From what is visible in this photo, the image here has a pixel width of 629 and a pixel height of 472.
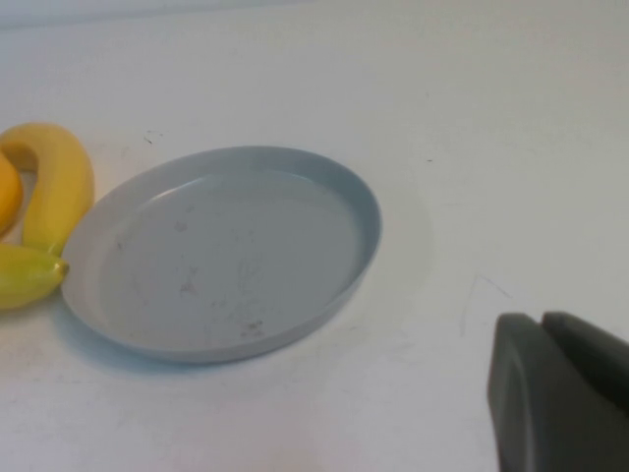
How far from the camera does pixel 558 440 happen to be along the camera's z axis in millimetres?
72

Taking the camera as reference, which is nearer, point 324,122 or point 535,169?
point 535,169

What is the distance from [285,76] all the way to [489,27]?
215 mm

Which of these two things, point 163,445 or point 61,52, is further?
point 61,52

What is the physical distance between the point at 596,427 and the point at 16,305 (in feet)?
1.035

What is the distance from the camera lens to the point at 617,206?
365 mm

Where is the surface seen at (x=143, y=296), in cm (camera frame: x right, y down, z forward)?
(-9.6, 2.7, 34.1)

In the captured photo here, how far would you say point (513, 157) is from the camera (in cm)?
41.7

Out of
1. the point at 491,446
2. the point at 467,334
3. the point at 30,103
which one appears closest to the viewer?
the point at 491,446

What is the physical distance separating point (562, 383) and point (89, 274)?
0.309 meters

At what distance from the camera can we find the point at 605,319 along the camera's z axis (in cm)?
29.8

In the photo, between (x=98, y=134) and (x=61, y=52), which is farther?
(x=61, y=52)

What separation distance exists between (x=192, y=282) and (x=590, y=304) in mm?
215

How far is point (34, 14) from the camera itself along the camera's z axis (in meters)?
0.735

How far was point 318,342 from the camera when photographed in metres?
0.304

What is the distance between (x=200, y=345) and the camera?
12.08 inches

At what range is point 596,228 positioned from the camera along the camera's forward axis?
13.80 inches

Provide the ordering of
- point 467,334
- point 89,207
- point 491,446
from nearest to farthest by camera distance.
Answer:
point 491,446, point 467,334, point 89,207

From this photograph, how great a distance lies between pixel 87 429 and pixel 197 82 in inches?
14.88

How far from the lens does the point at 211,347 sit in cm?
29.2

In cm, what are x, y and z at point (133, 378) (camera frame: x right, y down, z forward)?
(-8.9, 6.4, 29.9)

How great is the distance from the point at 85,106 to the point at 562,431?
555 mm

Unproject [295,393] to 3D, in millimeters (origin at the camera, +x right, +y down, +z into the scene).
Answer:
(-8, 68, 281)
